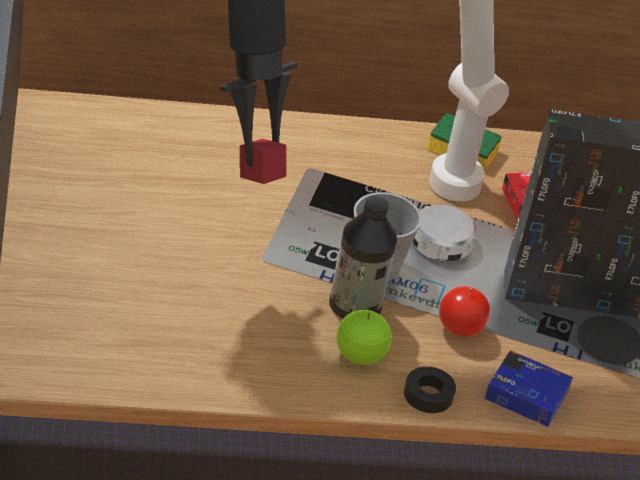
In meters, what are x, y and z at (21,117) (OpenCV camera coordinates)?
(-0.418, -0.172, 2.813)

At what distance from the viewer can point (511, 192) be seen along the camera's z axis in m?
2.811

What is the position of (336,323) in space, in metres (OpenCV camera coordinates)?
(0.021, 0.108, 2.590)

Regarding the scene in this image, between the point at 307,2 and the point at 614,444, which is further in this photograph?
the point at 307,2

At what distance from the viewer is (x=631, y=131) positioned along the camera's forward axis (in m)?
2.521

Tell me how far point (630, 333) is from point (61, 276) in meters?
0.749

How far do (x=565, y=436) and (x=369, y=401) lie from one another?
0.814 ft

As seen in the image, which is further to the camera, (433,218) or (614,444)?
(433,218)

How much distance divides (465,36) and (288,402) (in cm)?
54.2

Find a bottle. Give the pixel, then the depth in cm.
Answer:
[364, 260], 252.5 cm

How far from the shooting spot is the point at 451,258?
270.2cm

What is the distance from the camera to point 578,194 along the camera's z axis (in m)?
2.547

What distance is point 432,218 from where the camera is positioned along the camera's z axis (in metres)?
2.719

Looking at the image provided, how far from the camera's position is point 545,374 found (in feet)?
8.318

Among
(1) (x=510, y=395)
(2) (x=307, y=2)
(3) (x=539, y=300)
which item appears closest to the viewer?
(1) (x=510, y=395)

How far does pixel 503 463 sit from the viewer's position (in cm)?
336.0

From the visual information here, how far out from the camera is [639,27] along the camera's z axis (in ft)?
10.057

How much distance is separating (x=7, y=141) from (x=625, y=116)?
112.2cm
